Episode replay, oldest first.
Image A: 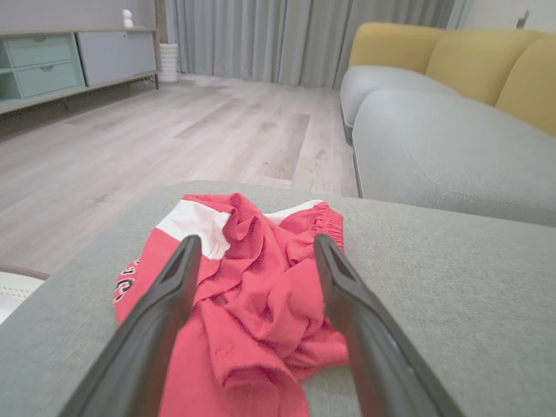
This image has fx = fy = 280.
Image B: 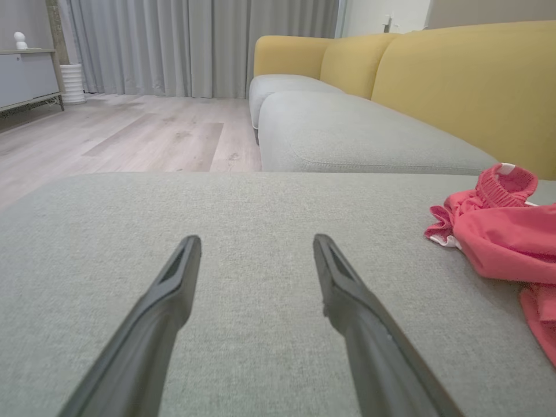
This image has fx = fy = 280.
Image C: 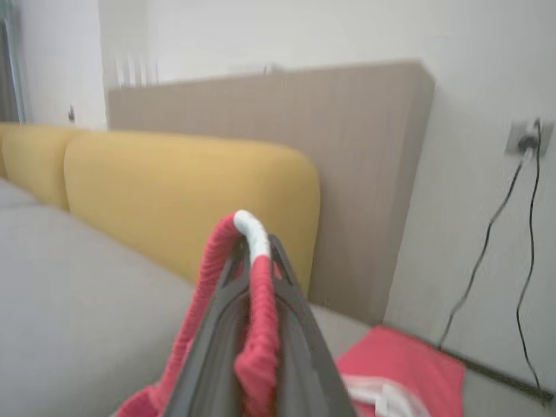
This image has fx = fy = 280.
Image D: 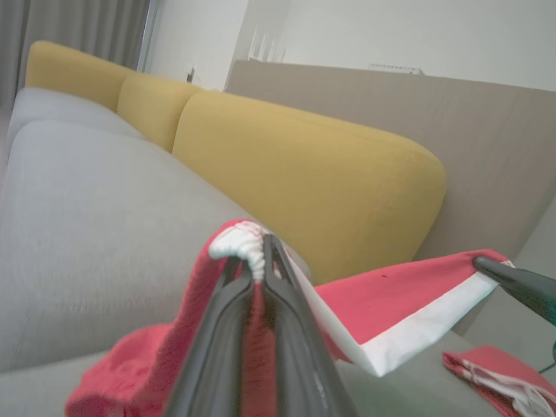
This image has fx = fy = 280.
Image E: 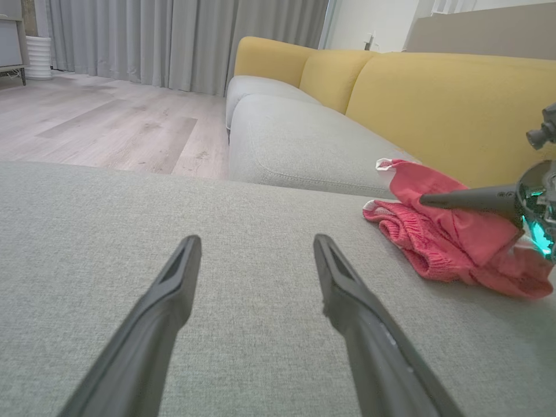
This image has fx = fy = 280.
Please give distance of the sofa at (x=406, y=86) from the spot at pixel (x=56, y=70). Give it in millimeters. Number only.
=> 3747
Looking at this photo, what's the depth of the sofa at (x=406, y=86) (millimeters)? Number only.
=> 1135
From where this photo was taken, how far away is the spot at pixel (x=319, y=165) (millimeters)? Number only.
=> 650
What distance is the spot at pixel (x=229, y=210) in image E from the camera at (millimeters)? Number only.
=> 318
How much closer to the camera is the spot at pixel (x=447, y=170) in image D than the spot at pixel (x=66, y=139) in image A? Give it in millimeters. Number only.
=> 601
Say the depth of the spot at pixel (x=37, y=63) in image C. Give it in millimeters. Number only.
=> 2020
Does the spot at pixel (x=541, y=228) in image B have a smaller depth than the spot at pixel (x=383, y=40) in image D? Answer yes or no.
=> yes
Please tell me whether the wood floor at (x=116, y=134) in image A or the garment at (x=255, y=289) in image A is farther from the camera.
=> wood floor
